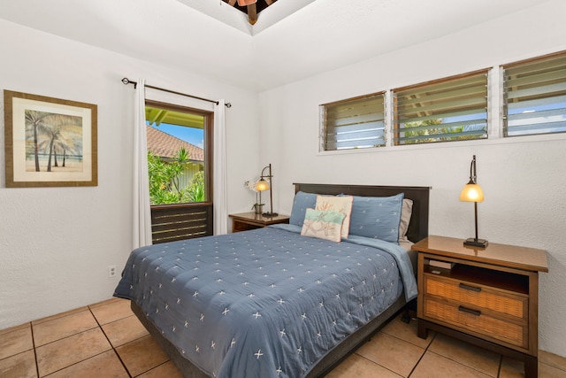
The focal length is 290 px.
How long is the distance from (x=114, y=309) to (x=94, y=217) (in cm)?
92

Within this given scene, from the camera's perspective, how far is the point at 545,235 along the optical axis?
2.11m

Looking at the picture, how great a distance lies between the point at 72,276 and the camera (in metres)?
2.71

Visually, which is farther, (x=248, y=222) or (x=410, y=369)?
(x=248, y=222)

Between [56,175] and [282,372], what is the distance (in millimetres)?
2654

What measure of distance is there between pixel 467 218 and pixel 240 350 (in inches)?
87.0

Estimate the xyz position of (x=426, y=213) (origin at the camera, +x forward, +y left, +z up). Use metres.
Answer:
(2.66, -1.34, -0.23)

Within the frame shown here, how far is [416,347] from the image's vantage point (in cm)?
210

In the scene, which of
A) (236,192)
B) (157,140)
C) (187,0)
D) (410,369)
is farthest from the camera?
(236,192)

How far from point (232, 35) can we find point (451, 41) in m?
1.99

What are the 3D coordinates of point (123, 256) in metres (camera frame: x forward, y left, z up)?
(3.03, 1.70, -0.71)

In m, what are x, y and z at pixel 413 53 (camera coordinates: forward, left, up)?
(2.76, -1.26, 1.31)

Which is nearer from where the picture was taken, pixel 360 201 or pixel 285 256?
pixel 285 256

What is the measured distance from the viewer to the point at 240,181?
13.4 ft

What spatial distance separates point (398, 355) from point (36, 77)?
3.70m

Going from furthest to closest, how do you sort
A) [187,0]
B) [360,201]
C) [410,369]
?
[360,201], [187,0], [410,369]

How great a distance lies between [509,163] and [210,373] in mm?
2551

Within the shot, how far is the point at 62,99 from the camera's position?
2.62 m

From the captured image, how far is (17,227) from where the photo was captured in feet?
8.02

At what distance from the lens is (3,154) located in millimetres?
2348

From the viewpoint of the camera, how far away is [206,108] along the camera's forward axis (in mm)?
3660

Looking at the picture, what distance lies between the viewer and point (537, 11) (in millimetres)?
2123

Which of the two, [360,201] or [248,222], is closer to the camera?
[360,201]
